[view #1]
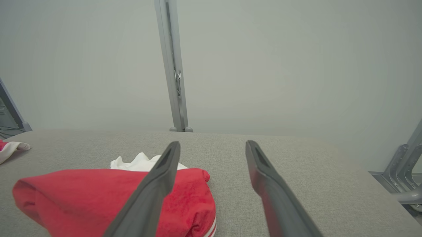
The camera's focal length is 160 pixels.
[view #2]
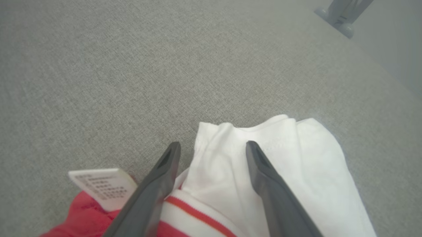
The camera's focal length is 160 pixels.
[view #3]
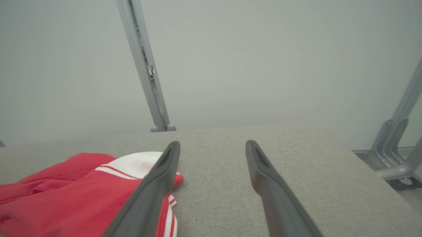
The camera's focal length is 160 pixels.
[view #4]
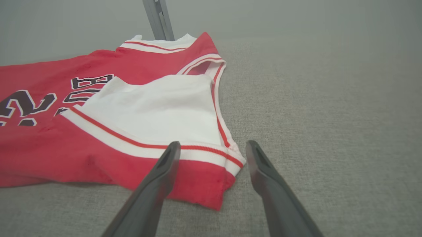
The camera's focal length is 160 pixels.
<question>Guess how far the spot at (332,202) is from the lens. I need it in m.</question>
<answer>roughly 0.105m</answer>
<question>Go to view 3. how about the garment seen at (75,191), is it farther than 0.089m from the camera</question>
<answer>yes</answer>
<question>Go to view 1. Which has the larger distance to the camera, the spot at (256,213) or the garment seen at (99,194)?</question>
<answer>the spot at (256,213)</answer>
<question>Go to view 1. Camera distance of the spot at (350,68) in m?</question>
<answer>roughly 0.574m</answer>
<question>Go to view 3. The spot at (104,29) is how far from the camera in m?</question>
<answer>roughly 0.561m</answer>
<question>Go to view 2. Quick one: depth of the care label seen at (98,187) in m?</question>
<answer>roughly 0.073m</answer>
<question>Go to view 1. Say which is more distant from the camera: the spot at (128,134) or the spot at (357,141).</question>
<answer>the spot at (357,141)</answer>
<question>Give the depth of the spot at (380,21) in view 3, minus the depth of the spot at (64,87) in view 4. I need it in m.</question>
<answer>0.284m</answer>
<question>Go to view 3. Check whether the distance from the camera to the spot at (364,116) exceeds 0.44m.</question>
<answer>yes</answer>
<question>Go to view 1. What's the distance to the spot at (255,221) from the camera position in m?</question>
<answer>roughly 0.233m</answer>
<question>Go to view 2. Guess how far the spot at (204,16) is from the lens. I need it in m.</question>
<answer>roughly 0.169m</answer>
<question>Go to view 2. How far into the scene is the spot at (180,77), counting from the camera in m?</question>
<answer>roughly 0.139m</answer>
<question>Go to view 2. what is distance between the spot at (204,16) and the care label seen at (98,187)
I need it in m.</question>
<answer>roughly 0.180m</answer>
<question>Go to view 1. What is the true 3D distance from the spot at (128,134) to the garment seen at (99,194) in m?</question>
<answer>roughly 0.344m</answer>
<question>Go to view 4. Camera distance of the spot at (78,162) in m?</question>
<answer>roughly 0.114m</answer>
